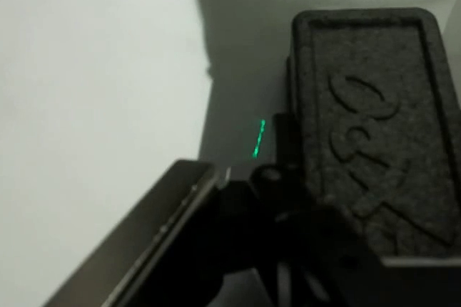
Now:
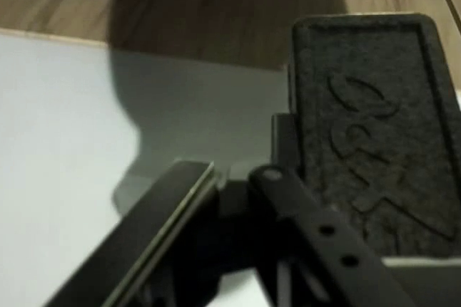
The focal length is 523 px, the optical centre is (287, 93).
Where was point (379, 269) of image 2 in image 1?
on the gripper
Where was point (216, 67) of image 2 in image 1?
out of view
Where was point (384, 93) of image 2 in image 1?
moved
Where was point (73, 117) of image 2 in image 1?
out of view
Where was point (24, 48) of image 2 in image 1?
out of view
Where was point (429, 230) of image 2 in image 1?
moved
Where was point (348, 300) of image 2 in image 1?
on the gripper
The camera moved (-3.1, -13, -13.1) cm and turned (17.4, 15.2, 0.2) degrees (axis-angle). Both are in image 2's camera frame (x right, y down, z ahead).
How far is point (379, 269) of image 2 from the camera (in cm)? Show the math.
Match in image 1: it moves with the camera, so can't triangulate
Depth ≈ 8.5 cm
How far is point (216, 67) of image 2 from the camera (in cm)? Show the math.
Match in image 1: out of view, so can't triangulate
Depth ≈ 59.9 cm
